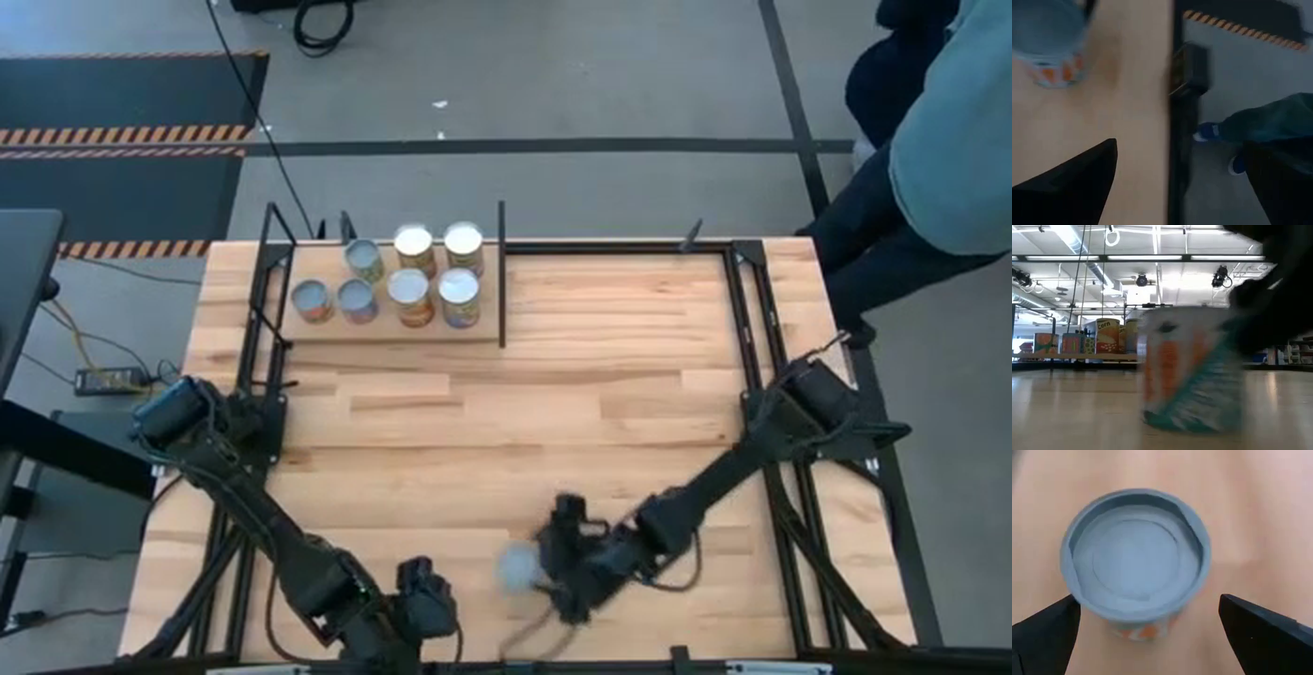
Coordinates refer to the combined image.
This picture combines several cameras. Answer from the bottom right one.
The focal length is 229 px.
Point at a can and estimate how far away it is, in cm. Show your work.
Pixel: (1137, 565)
Opposite edges: (1096, 614), (1175, 497)
Apparent size = √((1175 - 1096)² + (614 - 497)²) = 141 px
Actual size ≈ 5.8 cm
Depth = focal length × actual size / apparent size = 229 × 5.8 / 141 = 9.4 cm
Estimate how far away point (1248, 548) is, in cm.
15.1
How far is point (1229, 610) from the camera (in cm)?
9.9
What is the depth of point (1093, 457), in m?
0.20
